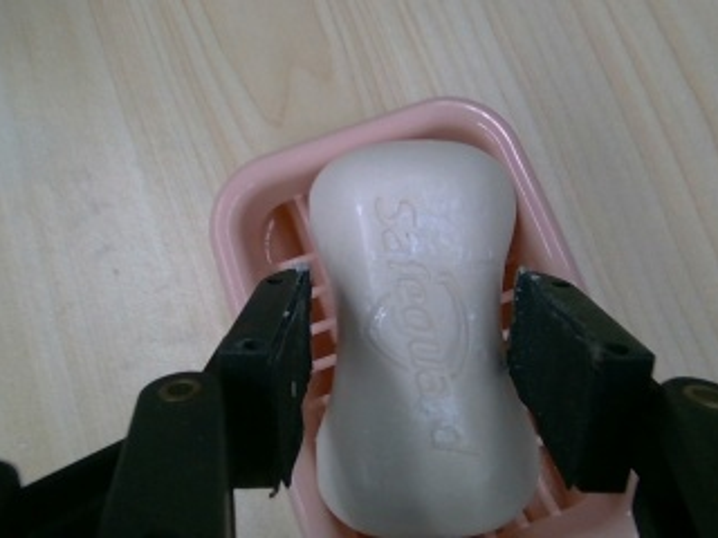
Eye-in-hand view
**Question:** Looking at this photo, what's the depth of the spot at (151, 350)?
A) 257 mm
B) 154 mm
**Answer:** B) 154 mm

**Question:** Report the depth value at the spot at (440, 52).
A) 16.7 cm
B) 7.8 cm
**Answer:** A) 16.7 cm

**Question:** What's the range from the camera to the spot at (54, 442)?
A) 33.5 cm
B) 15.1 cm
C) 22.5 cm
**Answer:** B) 15.1 cm

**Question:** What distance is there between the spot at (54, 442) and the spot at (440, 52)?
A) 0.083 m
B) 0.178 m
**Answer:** B) 0.178 m

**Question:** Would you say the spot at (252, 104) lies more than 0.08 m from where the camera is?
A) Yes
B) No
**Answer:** A) Yes

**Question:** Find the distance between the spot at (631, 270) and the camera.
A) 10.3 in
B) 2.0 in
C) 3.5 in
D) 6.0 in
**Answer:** D) 6.0 in

